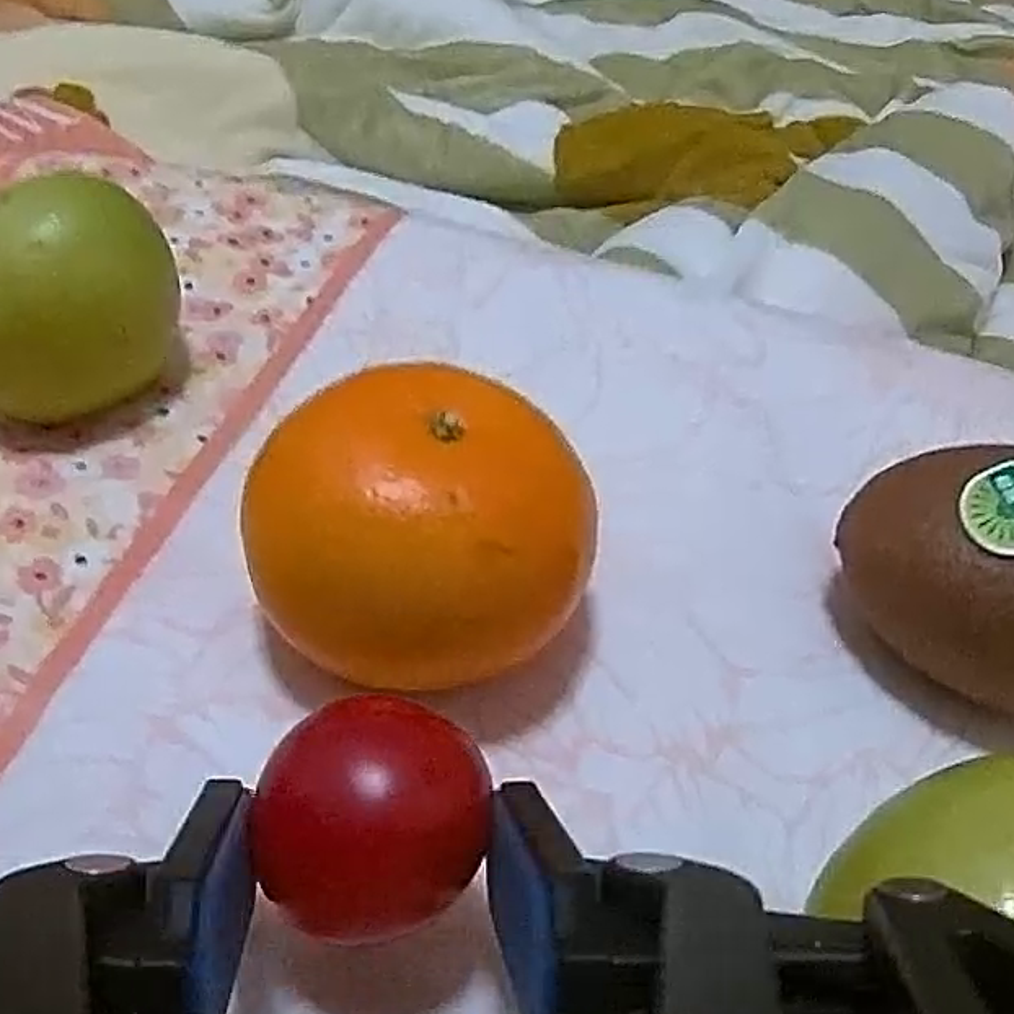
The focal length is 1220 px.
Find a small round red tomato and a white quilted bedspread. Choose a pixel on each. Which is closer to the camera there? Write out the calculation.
Small round red tomato: at (372, 817), depth ≈ 13.0 cm
White quilted bedspread: at (755, 434), depth ≈ 25.4 cm
Depths: 13.0 < 25.4
Closer: small round red tomato
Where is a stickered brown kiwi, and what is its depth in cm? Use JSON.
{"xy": [1000, 581], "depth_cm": 18.1}
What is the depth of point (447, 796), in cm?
13.3
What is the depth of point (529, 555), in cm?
18.5
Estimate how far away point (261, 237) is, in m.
0.306
